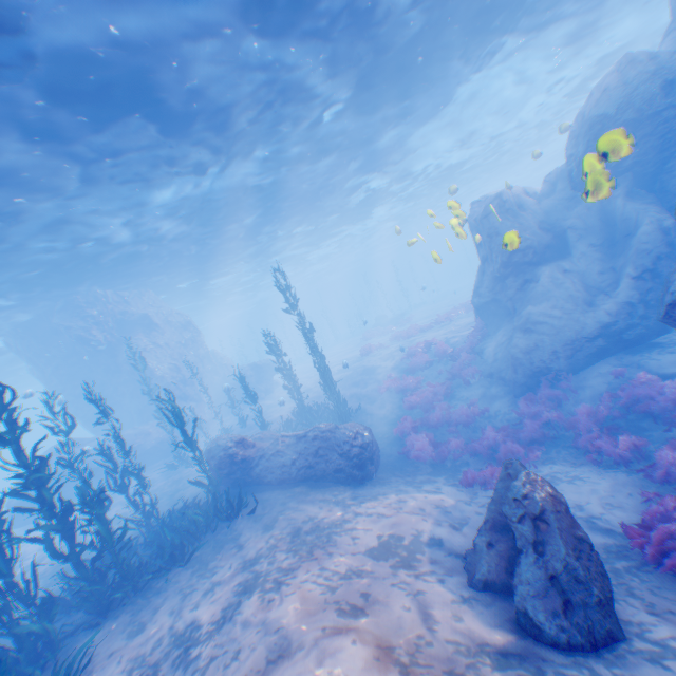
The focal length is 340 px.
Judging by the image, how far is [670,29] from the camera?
1210 cm

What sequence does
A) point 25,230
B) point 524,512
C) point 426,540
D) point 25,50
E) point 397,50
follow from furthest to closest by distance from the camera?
point 25,230 > point 397,50 > point 25,50 > point 426,540 > point 524,512

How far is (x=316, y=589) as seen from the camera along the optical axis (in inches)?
218

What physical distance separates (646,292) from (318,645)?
1414cm

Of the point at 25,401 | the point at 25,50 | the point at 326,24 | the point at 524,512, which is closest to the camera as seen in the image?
the point at 524,512

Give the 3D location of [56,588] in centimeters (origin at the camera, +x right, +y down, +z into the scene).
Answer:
(-872, 777, 1047)

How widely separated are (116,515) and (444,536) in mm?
14912

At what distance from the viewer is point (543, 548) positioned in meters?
4.91

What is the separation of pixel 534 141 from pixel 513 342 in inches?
1362

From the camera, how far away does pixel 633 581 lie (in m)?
5.35

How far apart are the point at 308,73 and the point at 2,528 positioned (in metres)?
15.8

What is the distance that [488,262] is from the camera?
16.3 m

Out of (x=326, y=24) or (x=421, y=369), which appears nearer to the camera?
(x=326, y=24)

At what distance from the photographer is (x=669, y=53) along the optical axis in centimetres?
1120

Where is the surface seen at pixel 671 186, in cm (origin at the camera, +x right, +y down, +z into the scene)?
(1189, -541, 1206)

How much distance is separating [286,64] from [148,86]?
4.53 meters

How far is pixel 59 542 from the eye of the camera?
583 inches

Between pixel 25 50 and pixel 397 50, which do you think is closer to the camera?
pixel 25 50

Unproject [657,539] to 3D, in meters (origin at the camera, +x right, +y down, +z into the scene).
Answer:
(5.25, 3.31, 5.55)

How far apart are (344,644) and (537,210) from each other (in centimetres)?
1713

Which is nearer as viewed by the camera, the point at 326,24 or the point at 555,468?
the point at 555,468

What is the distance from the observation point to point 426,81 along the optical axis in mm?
16156

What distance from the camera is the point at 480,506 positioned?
27.6 feet
